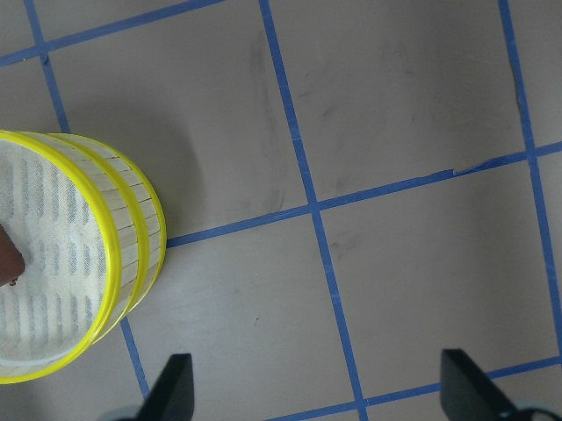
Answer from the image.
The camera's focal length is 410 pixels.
Query: Judging from the image, how far is point <310, 82> from point <163, 345> (cm)?
Result: around 33.9 centimeters
Query: Where along the depth axis is point <163, 345>, counting from the camera (cm)?
Result: around 47.1 centimeters
Query: What's the distance between point <447, 292> and point <160, 177> (cm)?
Result: around 34.2 centimeters
Query: How far does point <310, 82> lie from the point of view of this shot (cm)?
Result: around 42.5 centimeters
Query: I need the actual distance from point <502, 348> to point <180, 60>, not the on-screen one. In cm, please.
Result: around 47.7 centimeters
Query: Is the gap between the camera and point <502, 348> smaller than 30 centimeters? (Y/N)
Result: N
Query: what depth is point <356, 224> at
In cm, please.
Result: around 44.4 centimeters
Query: Find the distance between point <447, 292> and the camera. In cm, please.
Result: around 45.1 centimeters
